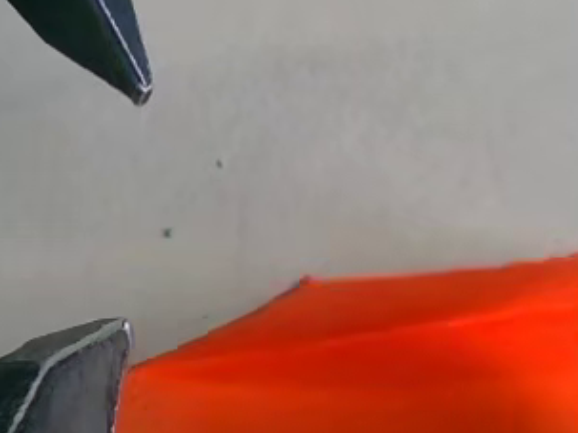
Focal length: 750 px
Comparing pixel (332, 98) and pixel (71, 357), the more distant object is pixel (332, 98).
In the depth comparison of pixel (233, 327) and pixel (210, 128), the closer one is pixel (233, 327).
distance from pixel (233, 327) to pixel (311, 266) is roughly 0.024 m
The segment joining pixel (332, 98) and pixel (210, 128) has a length of 0.034 m.
The estimated depth of pixel (449, 172) from the camera is 0.184 m.
The distance from pixel (71, 357) to pixel (159, 166) is 0.118 m.
Along the camera's viewing axis, pixel (311, 266) is 0.171 m out.
Pixel (159, 166) lies at roughly 0.197 m from the camera.
